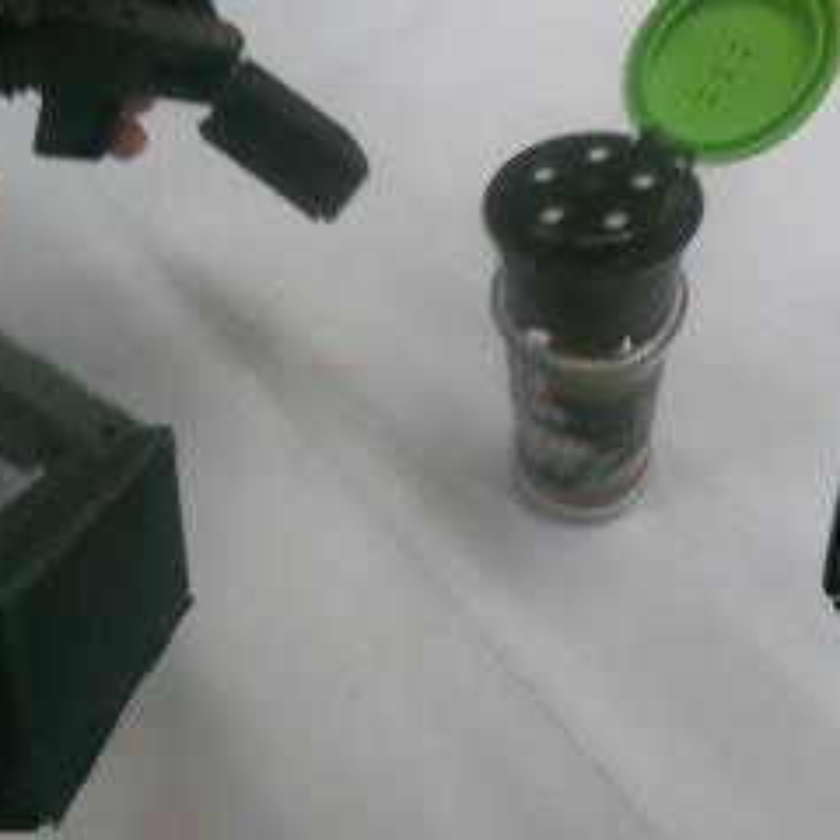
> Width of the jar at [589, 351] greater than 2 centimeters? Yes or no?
Yes.
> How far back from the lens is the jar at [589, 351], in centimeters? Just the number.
15.4
